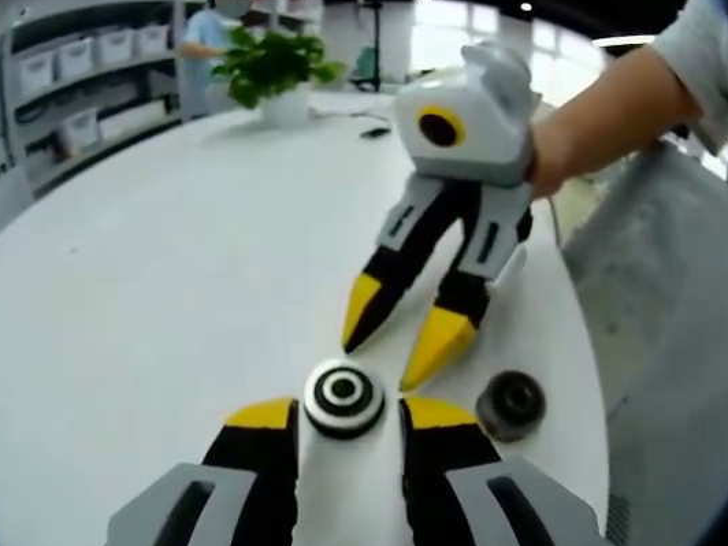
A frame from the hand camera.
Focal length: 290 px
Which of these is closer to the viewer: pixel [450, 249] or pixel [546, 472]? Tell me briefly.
Of pixel [450, 249] and pixel [546, 472], the lower depth value goes to pixel [546, 472].
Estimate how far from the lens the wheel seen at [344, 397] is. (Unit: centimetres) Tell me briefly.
Looking through the camera, the wheel seen at [344, 397] is about 13.6cm away.
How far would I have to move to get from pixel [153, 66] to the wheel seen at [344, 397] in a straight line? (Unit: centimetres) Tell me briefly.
Between pixel [153, 66] and the wheel seen at [344, 397], the distance is 289.8cm.
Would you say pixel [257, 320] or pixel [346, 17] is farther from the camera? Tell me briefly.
Comparing pixel [257, 320] with pixel [346, 17], the object at greater depth is pixel [346, 17].
